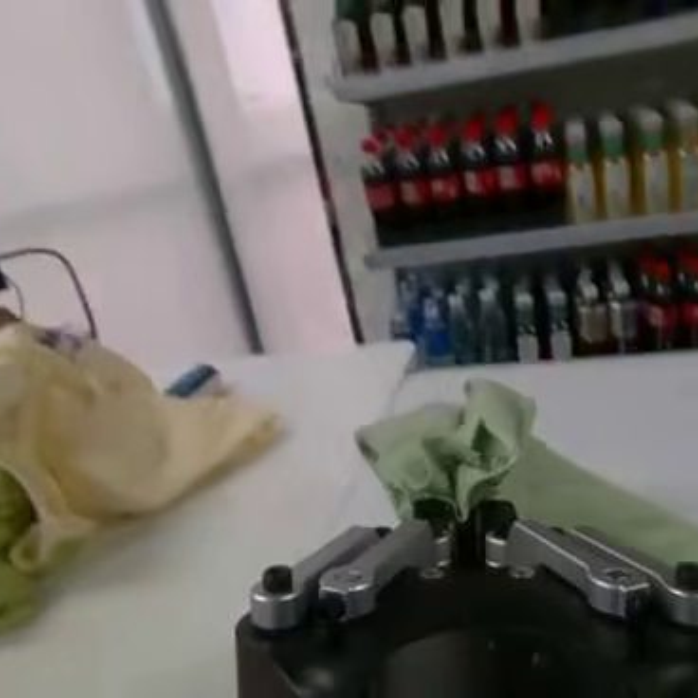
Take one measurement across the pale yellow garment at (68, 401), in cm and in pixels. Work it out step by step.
True span ≈ 15.8 cm
Opposite edges: (31, 326), (124, 515)
Apparent span = sqrt((124 - 31)^2 + (515 - 326)^2) = 211 px
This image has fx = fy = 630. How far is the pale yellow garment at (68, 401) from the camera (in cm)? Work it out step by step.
Depth = focal length * true span / apparent span = 630 * 15.8 / 211 = 47.2 cm
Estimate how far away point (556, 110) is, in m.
1.535
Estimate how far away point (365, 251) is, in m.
1.534
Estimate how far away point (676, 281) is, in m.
1.370
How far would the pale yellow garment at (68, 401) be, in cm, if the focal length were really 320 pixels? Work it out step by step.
Depth = focal length * true span / apparent span = 320 * 15.8 / 211 = 24.0 cm
